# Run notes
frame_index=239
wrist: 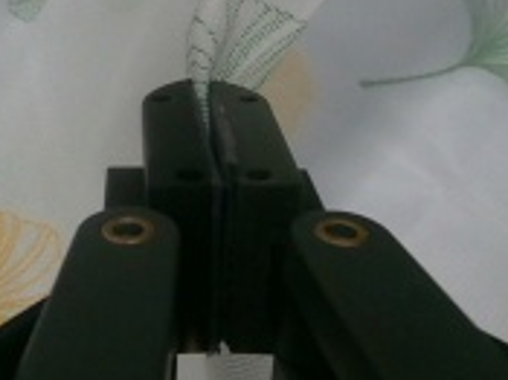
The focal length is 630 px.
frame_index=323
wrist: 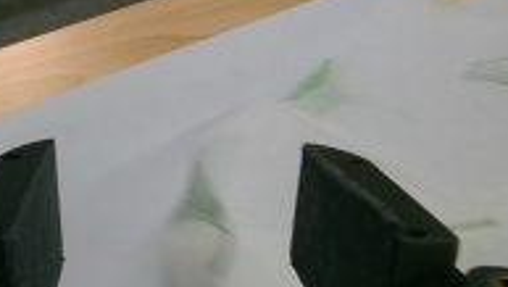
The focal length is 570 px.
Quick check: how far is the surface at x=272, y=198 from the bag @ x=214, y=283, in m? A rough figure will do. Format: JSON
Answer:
{"result_m": 0.05}
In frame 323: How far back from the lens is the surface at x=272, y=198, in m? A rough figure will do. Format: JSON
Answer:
{"result_m": 0.24}
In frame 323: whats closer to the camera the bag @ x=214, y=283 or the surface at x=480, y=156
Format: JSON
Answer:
{"result": "bag @ x=214, y=283"}
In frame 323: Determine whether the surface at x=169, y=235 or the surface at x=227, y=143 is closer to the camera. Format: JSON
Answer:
{"result": "surface at x=169, y=235"}
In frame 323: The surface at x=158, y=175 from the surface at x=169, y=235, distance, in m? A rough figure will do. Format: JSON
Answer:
{"result_m": 0.03}
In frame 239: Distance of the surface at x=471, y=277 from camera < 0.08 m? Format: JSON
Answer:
{"result": false}
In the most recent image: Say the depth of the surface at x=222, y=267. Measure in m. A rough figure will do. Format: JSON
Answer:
{"result_m": 0.22}
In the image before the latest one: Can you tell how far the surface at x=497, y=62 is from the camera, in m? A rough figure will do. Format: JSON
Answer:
{"result_m": 0.18}
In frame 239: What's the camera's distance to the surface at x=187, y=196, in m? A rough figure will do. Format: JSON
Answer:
{"result_m": 0.09}
